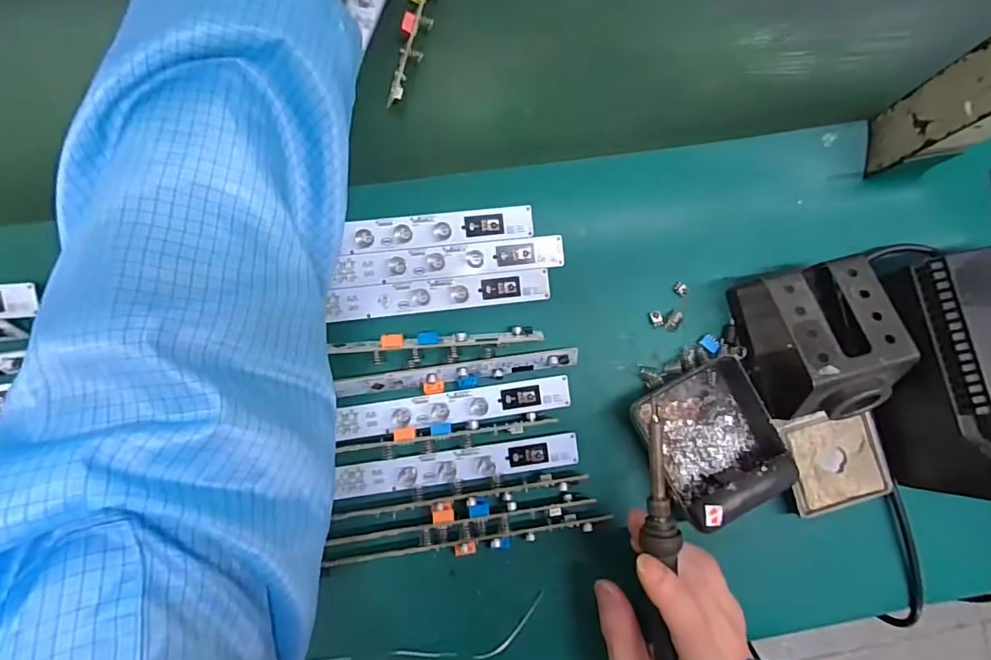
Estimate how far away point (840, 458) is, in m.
0.35
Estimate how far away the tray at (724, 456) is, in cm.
33.7
